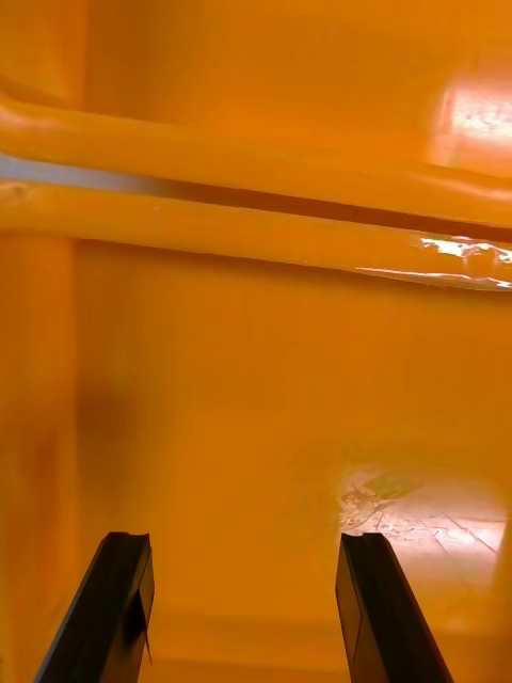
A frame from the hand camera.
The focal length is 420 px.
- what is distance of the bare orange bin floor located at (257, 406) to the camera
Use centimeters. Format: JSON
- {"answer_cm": 21.8}
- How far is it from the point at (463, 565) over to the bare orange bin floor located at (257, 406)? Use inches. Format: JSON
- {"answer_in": 6.5}
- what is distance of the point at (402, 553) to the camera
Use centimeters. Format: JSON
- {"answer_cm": 24.8}
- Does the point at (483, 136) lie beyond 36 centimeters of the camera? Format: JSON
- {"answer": false}
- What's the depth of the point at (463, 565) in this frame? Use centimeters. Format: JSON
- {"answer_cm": 25.2}
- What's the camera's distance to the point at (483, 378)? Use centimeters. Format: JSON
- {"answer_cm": 21.6}
